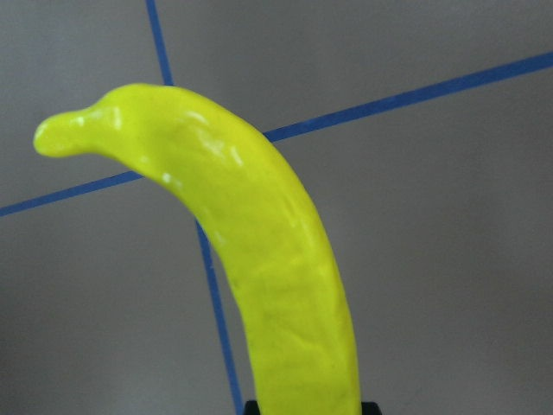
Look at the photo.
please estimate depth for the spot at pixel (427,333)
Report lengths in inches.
That's 12.2 in.
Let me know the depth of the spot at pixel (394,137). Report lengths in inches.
Around 12.1 in.
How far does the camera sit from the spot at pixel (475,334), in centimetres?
Its depth is about 29.6 cm.
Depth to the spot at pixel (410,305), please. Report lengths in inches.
Its depth is about 12.3 in.
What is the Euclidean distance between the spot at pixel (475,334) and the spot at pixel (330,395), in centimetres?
Approximately 21.8 cm.
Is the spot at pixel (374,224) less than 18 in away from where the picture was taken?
Yes.
